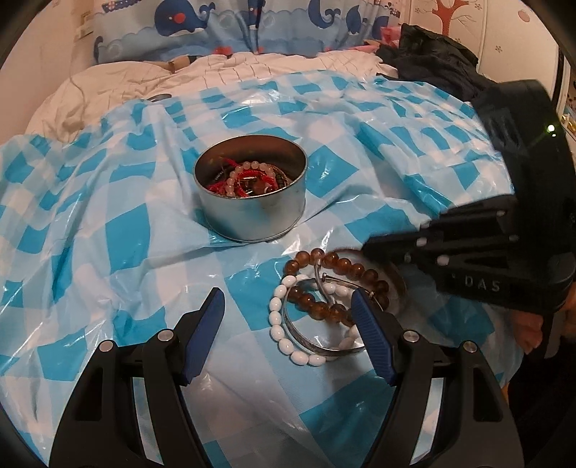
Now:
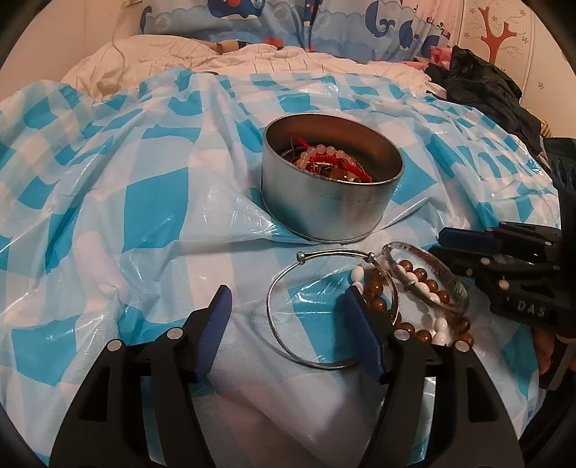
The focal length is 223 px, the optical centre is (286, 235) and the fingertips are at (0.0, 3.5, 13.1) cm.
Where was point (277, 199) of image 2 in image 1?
[213, 216]
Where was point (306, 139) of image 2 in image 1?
[234, 158]
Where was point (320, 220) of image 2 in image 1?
[246, 227]
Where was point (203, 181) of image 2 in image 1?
[158, 211]
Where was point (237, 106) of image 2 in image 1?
[183, 134]
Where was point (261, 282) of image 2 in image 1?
[206, 279]
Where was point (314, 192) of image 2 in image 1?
[235, 208]
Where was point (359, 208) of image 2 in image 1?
[276, 211]
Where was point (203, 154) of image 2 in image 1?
[158, 186]
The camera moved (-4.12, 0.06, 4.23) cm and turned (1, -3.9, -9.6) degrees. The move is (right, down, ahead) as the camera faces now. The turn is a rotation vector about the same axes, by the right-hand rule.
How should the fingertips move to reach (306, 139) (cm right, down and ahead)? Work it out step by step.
Same point in image 1: (234, 158)
Lens distortion: too large to triangulate
Estimated depth ≈ 17.6 cm
Right of the camera ≈ 1.7 cm
Down from the camera ≈ -8.1 cm
Offset = (right, down, depth) − fingertips = (1.7, -8.1, 17.6) − (0.0, 3.5, 13.1) = (1.7, -11.6, 4.5) cm
Between the fingers? no
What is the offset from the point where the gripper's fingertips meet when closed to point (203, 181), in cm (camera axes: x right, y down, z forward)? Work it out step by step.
Same point in image 1: (158, 211)
Lens distortion: too large to triangulate
Estimated depth ≈ 14.0 cm
Right of the camera ≈ -5.6 cm
Down from the camera ≈ -3.6 cm
Offset = (right, down, depth) − fingertips = (-5.6, -3.6, 14.0) − (0.0, 3.5, 13.1) = (-5.6, -7.1, 0.9) cm
Between the fingers? no
